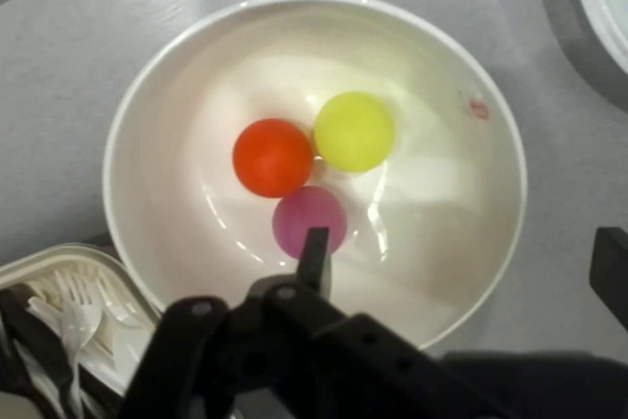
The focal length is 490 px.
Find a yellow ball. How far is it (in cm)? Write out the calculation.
Position in the image: (355, 125)
Endpoints: (314, 131), (394, 131)
Size in the image = 394 - 314 = 80 px
True size ~ 3.8 cm
Distance from the camera = focal length * true size / size in the image = 490 * 3.8 / 80 = 23.3 cm
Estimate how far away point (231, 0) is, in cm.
24.1
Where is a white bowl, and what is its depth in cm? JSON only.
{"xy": [293, 48], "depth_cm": 23.0}
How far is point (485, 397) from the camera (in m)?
0.076
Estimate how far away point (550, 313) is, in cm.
32.4
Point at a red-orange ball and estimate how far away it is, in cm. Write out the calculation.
Position in the image: (272, 151)
Endpoints: (233, 158), (313, 158)
Size in the image = 313 - 233 = 80 px
True size ~ 3.7 cm
Distance from the camera = focal length * true size / size in the image = 490 * 3.7 / 80 = 22.7 cm
